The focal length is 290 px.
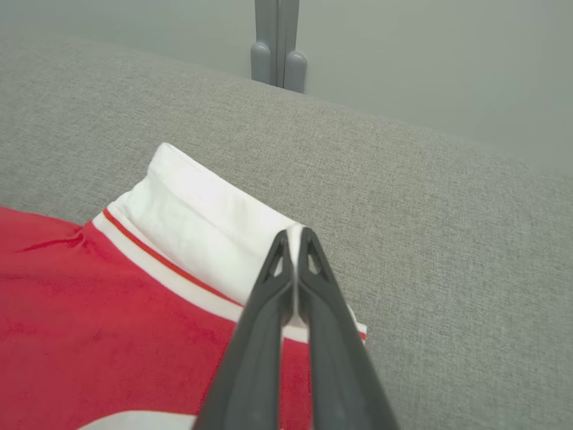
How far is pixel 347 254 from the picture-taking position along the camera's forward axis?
0.629 ft

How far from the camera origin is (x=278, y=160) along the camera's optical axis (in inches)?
8.97

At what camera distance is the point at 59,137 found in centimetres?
21.8

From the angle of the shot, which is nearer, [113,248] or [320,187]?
[113,248]

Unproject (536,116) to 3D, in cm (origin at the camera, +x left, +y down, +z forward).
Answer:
(-40.7, -16.1, 46.8)

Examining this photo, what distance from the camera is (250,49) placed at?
21.39 inches

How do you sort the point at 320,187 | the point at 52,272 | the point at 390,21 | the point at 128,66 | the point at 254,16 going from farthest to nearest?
the point at 254,16 > the point at 390,21 > the point at 128,66 > the point at 320,187 > the point at 52,272

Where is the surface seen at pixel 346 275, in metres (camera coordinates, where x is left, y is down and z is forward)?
(-0.038, 0.038, 0.184)

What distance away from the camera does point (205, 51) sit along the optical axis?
0.581 meters

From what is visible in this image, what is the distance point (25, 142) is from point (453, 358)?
0.326 meters

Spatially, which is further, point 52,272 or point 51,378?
point 52,272

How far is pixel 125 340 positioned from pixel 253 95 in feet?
0.724

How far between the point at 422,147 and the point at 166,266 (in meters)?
0.229

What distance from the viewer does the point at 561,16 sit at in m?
0.357

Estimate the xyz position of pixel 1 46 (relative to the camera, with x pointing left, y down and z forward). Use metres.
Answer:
(0.289, -0.170, 0.279)

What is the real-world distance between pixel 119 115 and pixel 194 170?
0.438 ft

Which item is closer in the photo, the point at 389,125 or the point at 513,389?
the point at 513,389

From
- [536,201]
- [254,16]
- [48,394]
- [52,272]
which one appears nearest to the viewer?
[48,394]

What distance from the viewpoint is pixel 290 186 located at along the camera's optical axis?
0.215 metres

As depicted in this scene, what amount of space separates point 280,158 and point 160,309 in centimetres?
13.5

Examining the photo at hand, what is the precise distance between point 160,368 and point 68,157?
0.166 meters

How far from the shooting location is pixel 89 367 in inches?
5.42

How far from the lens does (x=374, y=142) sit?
0.254m
